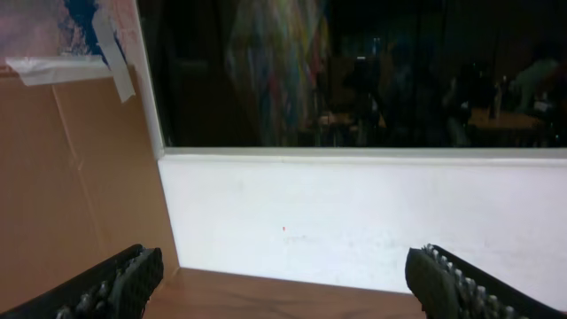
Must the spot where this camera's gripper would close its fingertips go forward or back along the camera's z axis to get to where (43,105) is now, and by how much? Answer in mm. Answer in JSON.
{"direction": "forward", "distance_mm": 416}

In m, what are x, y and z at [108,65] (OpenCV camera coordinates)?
(-0.402, -0.215, 0.646)

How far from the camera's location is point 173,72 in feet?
2.487

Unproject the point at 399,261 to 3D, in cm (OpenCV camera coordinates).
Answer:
(28.4, 25.6, 72.0)

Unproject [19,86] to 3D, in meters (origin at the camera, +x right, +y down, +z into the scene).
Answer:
(-0.447, -0.123, 0.478)

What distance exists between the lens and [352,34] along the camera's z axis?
25.39 inches

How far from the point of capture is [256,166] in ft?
2.385

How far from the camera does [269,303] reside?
0.740m

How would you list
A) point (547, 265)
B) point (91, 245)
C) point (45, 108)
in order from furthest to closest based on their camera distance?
point (547, 265) → point (91, 245) → point (45, 108)

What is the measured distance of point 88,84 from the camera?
0.594 metres

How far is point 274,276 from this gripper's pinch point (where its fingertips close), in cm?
79.0

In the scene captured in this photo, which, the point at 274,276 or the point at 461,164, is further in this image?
the point at 274,276

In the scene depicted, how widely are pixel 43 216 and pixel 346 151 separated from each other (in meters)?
0.620

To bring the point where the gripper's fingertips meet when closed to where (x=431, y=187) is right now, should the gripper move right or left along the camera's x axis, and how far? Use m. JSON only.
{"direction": "right", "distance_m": 0.327}

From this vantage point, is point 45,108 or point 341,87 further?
point 341,87

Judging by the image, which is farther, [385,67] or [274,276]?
[274,276]

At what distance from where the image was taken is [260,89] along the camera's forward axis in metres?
0.719

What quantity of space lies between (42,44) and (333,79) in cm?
58.0

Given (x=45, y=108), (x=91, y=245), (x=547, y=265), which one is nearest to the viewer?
(x=45, y=108)

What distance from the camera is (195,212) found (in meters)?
0.817

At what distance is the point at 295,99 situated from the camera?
2.324 ft

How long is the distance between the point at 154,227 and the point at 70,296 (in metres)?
0.796

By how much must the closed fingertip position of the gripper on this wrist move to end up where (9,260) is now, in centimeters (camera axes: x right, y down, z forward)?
(-44.4, 12.7, 36.4)

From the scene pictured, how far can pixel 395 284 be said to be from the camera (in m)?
0.743

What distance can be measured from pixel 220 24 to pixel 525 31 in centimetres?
66.6

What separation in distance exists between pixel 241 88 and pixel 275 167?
22.0cm

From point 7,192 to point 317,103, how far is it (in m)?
0.609
